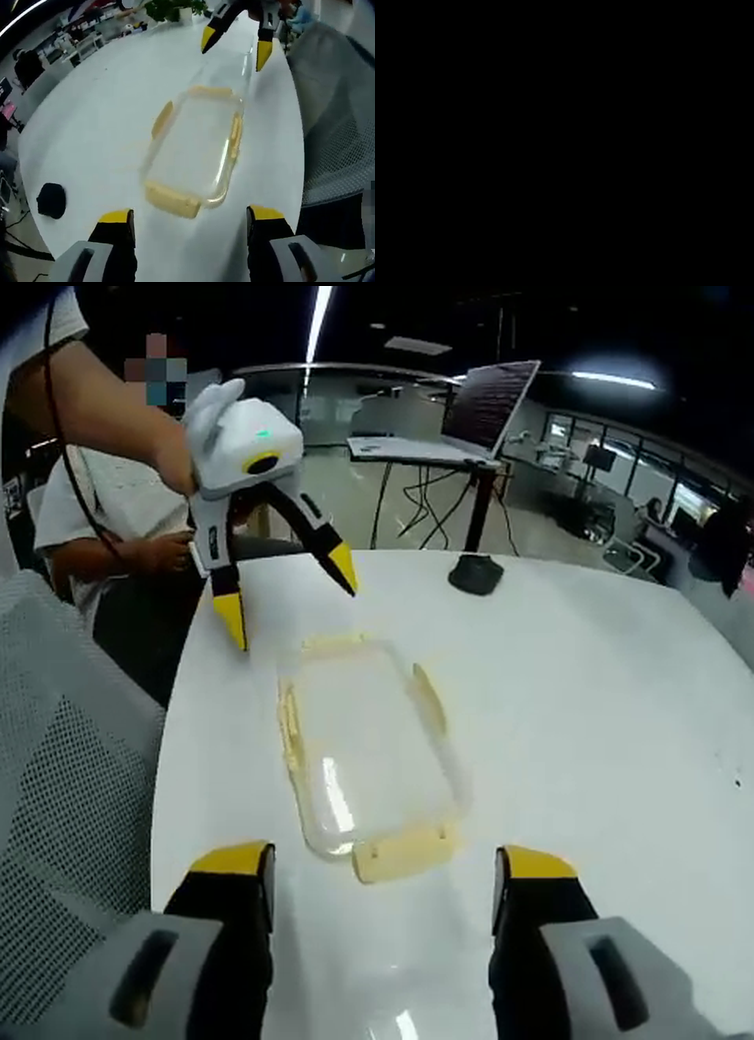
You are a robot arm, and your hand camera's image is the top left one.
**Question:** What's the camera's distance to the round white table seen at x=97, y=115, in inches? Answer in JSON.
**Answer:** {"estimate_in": 11.2}

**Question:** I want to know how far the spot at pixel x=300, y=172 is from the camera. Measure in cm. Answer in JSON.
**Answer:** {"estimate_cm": 14.6}

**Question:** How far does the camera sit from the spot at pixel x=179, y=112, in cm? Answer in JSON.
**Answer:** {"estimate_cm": 23.7}

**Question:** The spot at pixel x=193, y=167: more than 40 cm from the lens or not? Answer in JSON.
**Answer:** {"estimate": false}

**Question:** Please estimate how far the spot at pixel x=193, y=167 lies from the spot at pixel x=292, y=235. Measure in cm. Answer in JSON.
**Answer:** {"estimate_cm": 13.7}

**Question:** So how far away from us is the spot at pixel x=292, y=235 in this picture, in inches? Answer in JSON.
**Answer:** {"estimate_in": 2.1}

